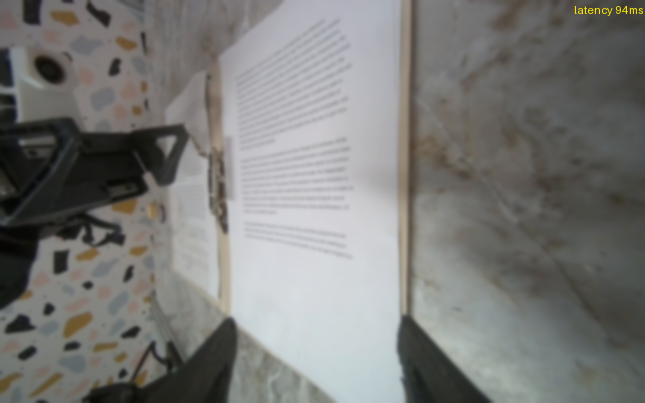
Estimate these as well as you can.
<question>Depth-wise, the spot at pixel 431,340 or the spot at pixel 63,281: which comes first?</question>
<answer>spot at pixel 431,340</answer>
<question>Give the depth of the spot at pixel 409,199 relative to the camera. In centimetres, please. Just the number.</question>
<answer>13.1</answer>
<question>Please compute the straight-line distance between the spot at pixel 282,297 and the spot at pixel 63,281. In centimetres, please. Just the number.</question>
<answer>67.4</answer>
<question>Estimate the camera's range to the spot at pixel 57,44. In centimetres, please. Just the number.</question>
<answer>48.5</answer>
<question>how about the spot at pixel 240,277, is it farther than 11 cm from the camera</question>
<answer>yep</answer>
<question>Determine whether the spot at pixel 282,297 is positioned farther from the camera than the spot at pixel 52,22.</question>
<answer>nope</answer>
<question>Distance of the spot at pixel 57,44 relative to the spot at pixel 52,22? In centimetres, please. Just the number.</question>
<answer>4.0</answer>
